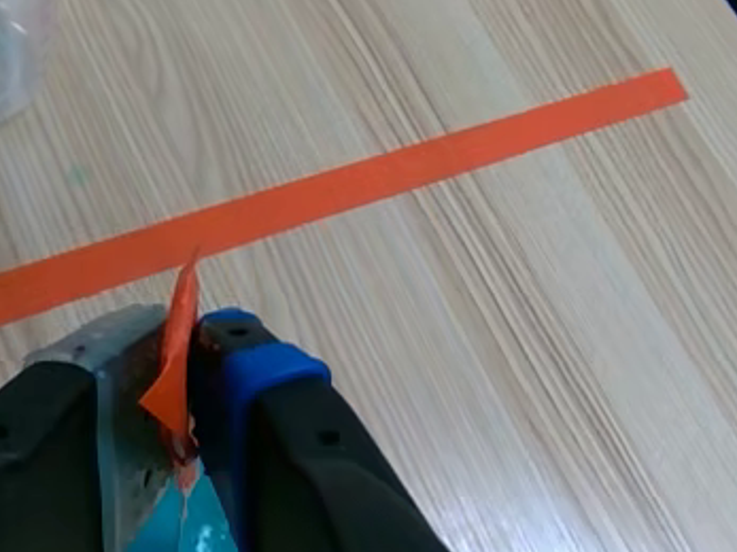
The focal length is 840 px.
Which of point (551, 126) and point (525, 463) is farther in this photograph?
point (551, 126)

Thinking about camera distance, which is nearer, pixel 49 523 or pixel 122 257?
pixel 49 523

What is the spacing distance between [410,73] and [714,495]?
230 millimetres

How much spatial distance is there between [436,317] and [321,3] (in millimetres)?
164

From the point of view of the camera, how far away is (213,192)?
345 mm

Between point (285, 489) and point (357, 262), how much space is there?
0.266 metres

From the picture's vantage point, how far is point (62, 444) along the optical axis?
0.089 metres

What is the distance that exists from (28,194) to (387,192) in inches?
5.98

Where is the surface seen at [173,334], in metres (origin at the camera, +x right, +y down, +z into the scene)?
(-0.027, 0.008, 0.113)

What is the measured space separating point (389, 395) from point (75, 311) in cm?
12.7

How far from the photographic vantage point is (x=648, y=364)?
0.380 meters

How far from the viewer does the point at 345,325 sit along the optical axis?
0.339 m

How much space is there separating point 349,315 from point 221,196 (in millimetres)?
73

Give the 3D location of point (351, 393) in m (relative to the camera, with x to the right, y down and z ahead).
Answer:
(-0.007, 0.047, 0.329)

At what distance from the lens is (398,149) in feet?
1.256

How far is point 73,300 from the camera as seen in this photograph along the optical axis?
1.003 ft

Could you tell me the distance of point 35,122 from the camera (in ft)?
1.086

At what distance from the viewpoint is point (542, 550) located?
1.078 ft

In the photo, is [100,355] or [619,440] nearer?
[100,355]

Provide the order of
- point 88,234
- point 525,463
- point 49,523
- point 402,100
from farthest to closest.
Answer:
point 402,100 > point 525,463 > point 88,234 > point 49,523

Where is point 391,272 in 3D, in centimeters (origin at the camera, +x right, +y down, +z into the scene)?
(0.9, -0.1, 35.6)

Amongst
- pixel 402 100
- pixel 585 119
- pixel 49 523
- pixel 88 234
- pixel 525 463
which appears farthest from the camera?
pixel 585 119

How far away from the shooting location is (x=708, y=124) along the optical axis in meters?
0.451
